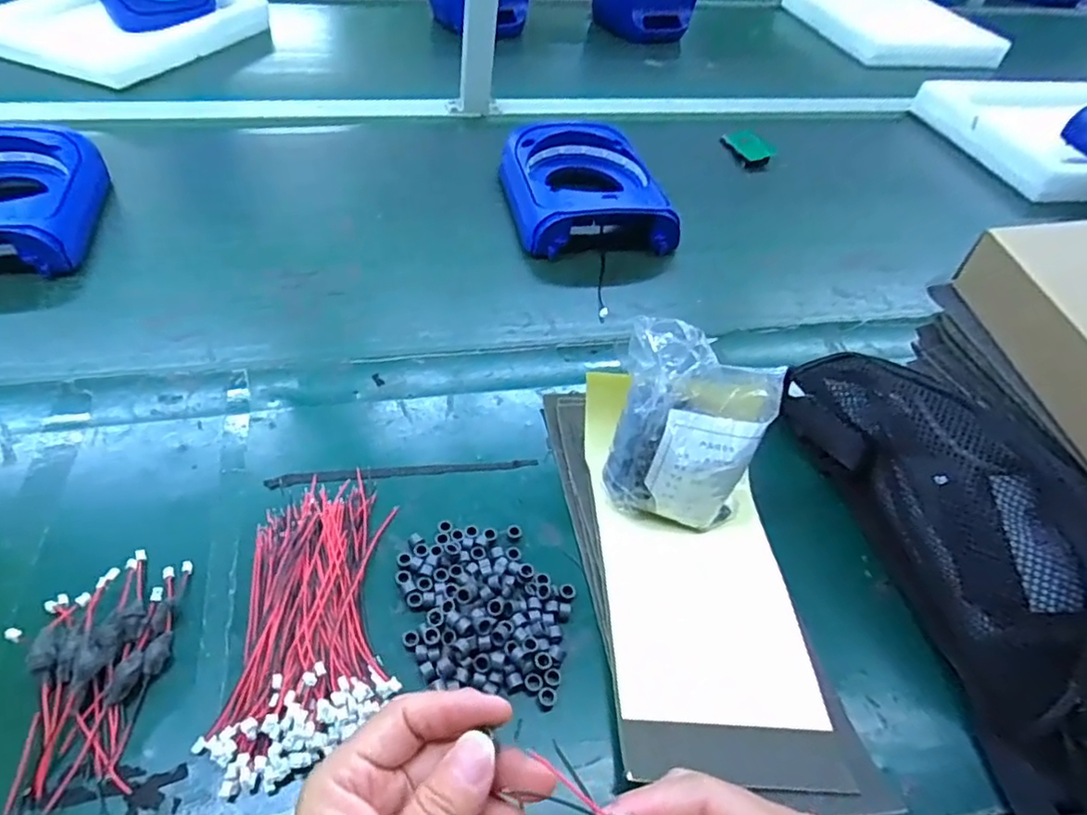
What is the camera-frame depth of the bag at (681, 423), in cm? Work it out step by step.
Edge pixels: (690, 324), (636, 512)
Actual size parallel to the image plane ~ 13.3 cm
Size in pixels = sqrt((690 - 636)**2 + (512 - 324)**2) = 196 px
Focal length ~ 630 px
Distance = focal length * actual size / size in pixels = 630 * 13.3 / 196 = 42.8 cm
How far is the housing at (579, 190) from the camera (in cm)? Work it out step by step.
Edge pixels: (505, 198), (668, 198)
Actual size parallel to the image plane ~ 19.5 cm
Size in pixels = 668 - 505 = 163 px
Distance = focal length * actual size / size in pixels = 630 * 19.5 / 163 = 75.4 cm
